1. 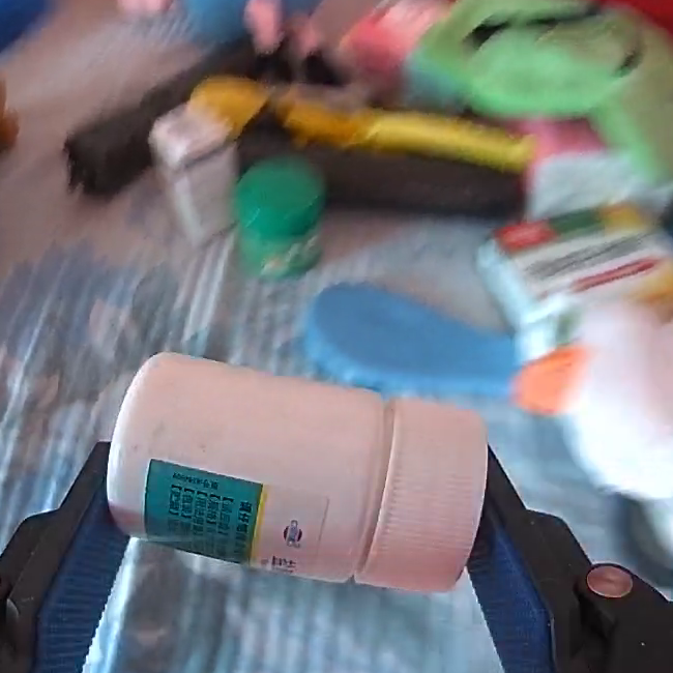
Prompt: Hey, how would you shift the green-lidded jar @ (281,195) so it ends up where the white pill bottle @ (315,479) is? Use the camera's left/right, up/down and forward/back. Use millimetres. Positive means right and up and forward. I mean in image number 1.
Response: 9, -70, -206

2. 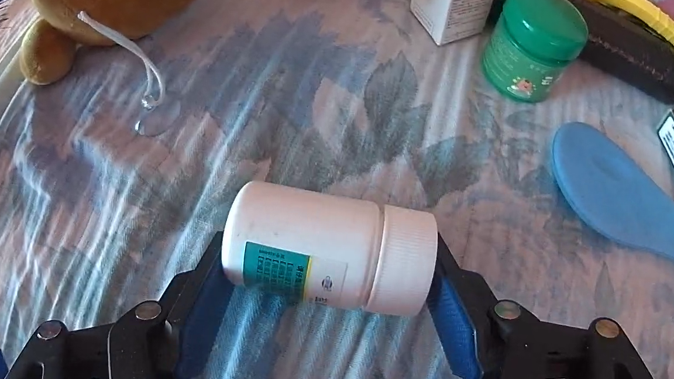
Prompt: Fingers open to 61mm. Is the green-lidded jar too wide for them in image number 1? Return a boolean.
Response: false

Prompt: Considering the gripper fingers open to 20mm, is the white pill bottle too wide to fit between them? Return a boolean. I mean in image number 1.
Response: true

